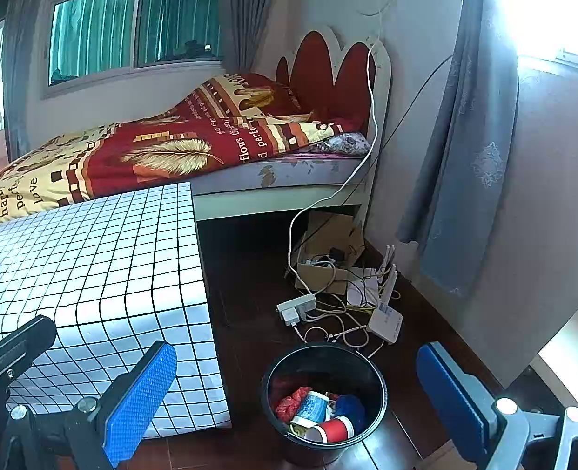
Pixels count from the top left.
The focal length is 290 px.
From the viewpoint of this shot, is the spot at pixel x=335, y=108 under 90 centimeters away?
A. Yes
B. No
B
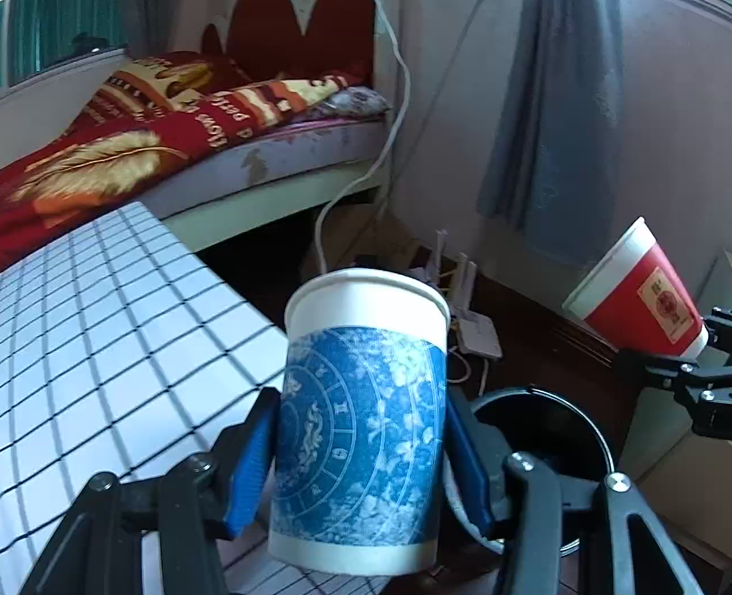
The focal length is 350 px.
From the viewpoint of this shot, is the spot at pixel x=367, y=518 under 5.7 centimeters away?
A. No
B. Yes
A
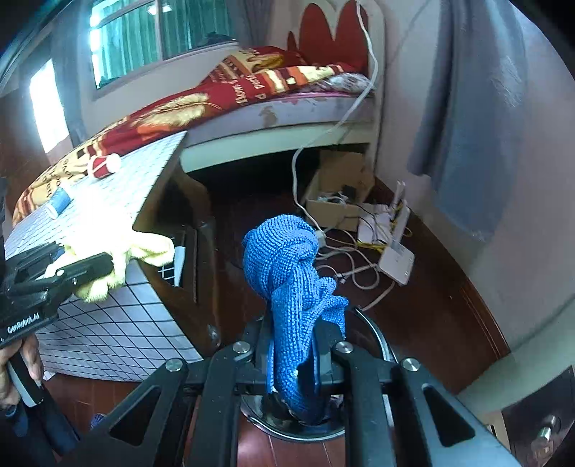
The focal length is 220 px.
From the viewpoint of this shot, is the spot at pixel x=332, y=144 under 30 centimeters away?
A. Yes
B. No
B
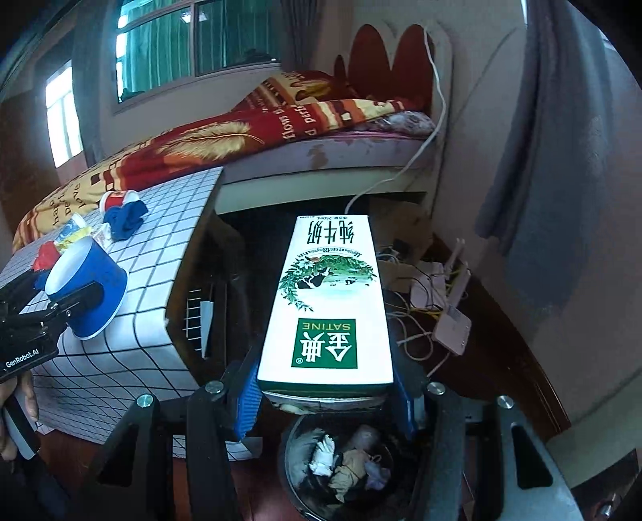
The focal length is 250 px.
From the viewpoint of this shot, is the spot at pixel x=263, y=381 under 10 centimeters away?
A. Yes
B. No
A
